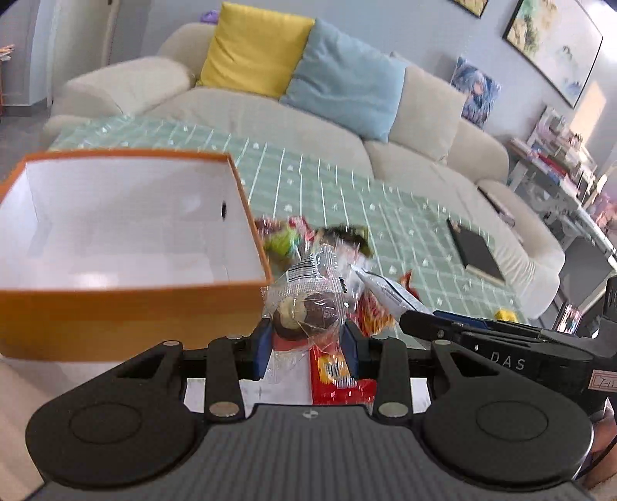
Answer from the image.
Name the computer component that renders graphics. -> The GPU (graphics processing unit)
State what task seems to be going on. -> Picking up packaged items, perhaps to box them
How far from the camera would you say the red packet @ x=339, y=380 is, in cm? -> 28.5 cm.
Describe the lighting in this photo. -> Bright and fairly even indoor light
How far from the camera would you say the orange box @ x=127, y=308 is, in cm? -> 17.7 cm.
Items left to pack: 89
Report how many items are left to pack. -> 89 items
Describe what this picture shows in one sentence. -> A black gripper holds a clear plastic-wrapped item over a white surface, beside an open box with a white interior and a pile of colourful packets, with a pale sofa and cushions behind.
